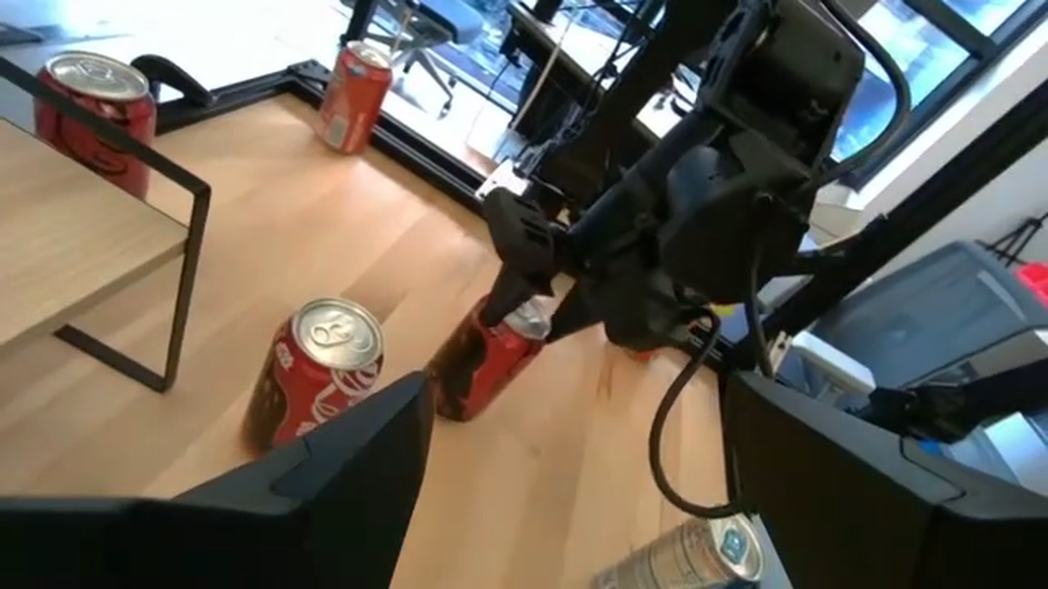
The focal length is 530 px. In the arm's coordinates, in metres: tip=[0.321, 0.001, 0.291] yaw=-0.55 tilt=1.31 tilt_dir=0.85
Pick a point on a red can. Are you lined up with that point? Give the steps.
Red can: at (107, 87)
Spot straight below the gripper: below the picture
Error right in the picture ≈ -0.240 m
Error up in the picture ≈ 0.292 m
Picture right, in the arm's axes = (cos(yaw), sin(yaw)) = (cos(-0.55), sin(-0.55)) = (0.853, -0.523)
Picture up, in the arm's axes = (-sin(yaw), cos(yaw)) = (0.523, 0.853)
Move = error right * picture right + error up * picture up = -0.240 * (0.853, -0.523) + 0.292 * (0.523, 0.853) = (-0.052, 0.375) m
Goal = tip + move = (0.321, 0.001) + (-0.052, 0.375) = (0.269, 0.376) m
Distance to move = sqrt((-0.052)^2 + 0.375^2) = 0.379 m
Lined up (within 0.02 m)? 0.379 >= 0.02, so no
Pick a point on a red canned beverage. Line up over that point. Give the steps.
Red canned beverage: at (485, 354)
Spot straight below the gripper: below the picture
Error right in the picture ≈ 0.068 m
Error up in the picture ≈ 0.224 m
Picture right, in the arm's axes = (cos(yaw), sin(yaw)) = (cos(-0.55), sin(-0.55)) = (0.853, -0.523)
Picture up, in the arm's axes = (-sin(yaw), cos(yaw)) = (0.523, 0.853)
Move = error right * picture right + error up * picture up = 0.068 * (0.853, -0.523) + 0.224 * (0.523, 0.853) = (0.175, 0.156) m
Goal = tip + move = (0.321, 0.001) + (0.175, 0.156) = (0.496, 0.157) m
Distance to move = sqrt(0.175^2 + 0.156^2) = 0.234 m
Lined up before moving (within 0.02 m)? 0.234 >= 0.02, so no
